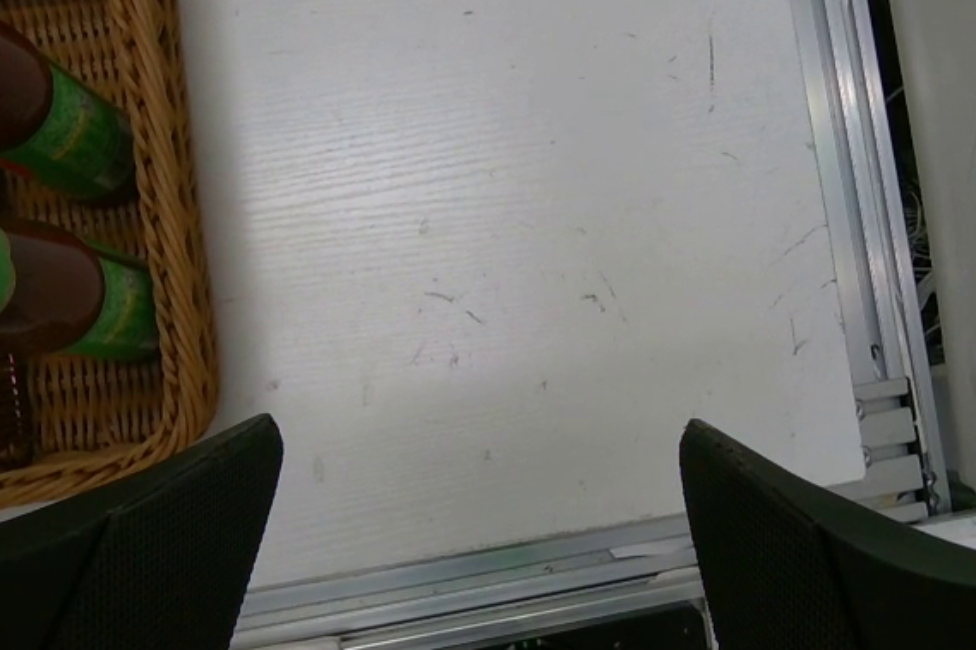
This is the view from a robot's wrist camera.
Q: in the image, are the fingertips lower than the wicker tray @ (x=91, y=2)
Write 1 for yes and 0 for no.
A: 1.
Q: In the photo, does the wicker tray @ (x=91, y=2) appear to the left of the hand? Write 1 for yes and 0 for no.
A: 1
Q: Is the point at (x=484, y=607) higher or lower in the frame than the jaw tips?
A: Lower.
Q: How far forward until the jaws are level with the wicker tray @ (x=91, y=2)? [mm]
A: Roughly 286 mm.
